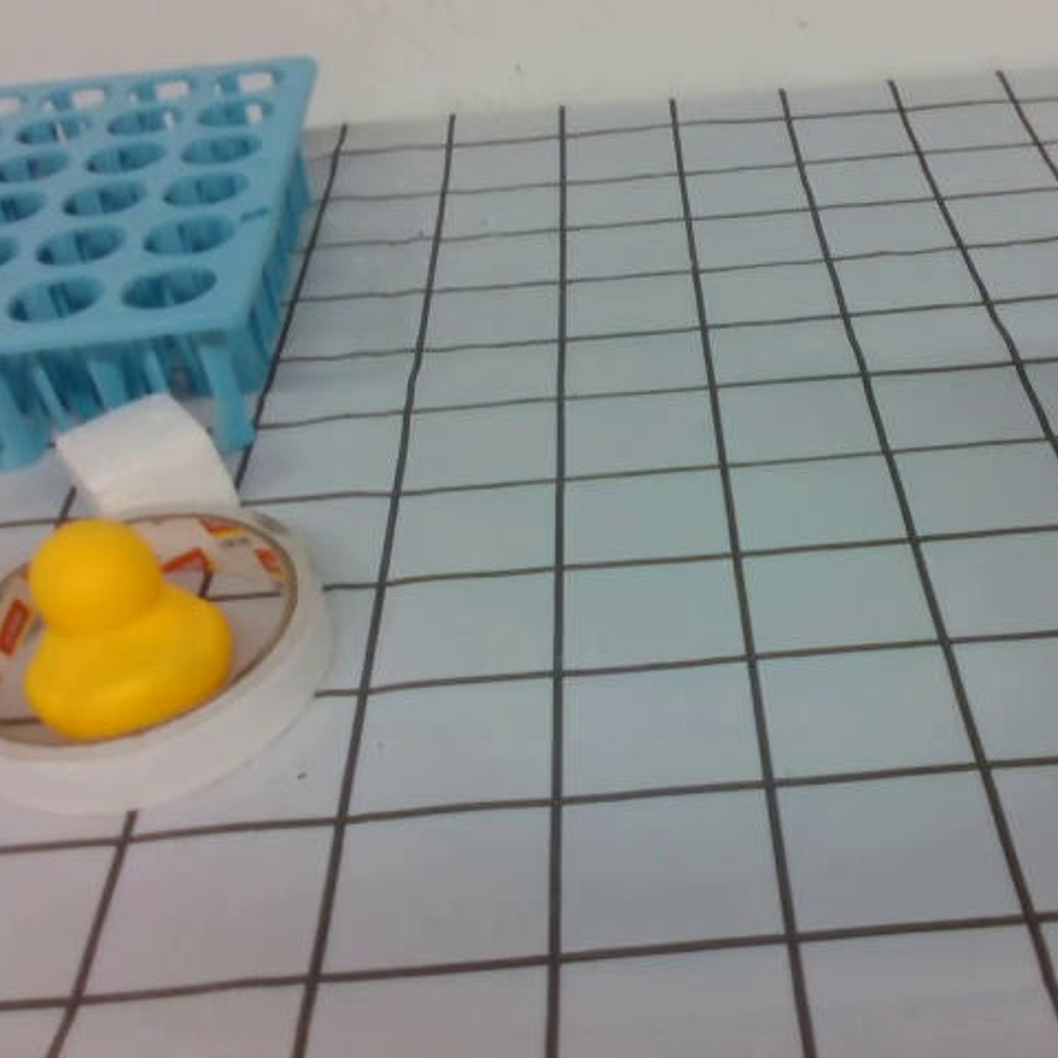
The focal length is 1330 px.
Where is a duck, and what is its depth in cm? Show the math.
Pixel: (135, 651)
Endpoints: (126, 732), (134, 530)
Apparent size = √((134 - 126)² + (732 - 530)²) = 202 px
True size ≈ 4.7 cm
Distance from the camera = focal length × true size / apparent size = 1330 × 4.7 / 202 = 30.9 cm
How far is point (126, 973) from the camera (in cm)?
26.5
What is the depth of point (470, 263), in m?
0.469
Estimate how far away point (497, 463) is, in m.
0.384
